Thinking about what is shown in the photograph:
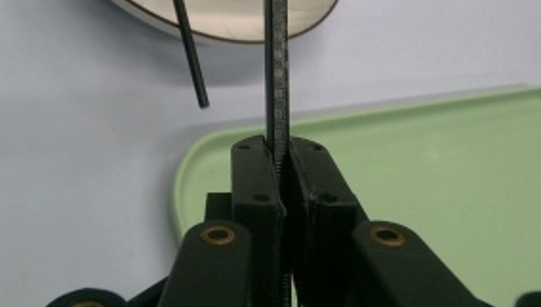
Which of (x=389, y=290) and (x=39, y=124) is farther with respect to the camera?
(x=39, y=124)

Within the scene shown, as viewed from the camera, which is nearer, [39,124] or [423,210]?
[39,124]

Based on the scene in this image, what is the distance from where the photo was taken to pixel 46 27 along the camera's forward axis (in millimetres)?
185

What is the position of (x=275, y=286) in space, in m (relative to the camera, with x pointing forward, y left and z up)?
(0.082, -0.001, -0.027)

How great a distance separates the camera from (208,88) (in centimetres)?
21.8

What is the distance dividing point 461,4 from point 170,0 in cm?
27.5

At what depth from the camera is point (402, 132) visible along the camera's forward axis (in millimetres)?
277

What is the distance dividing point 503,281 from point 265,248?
0.858ft

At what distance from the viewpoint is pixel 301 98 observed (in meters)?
0.25

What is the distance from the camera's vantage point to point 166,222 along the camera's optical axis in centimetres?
18.3

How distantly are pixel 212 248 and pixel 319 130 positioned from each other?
0.18 m

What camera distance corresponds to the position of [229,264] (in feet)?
0.21

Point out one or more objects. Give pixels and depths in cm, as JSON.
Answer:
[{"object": "plate", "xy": [212, 2], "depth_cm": 23.3}]

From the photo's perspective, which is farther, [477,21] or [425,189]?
[477,21]

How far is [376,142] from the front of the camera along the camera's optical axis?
261 millimetres

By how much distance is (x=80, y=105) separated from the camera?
0.595 feet

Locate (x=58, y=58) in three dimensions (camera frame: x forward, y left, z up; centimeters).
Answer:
(18.3, 9.8, 4.4)
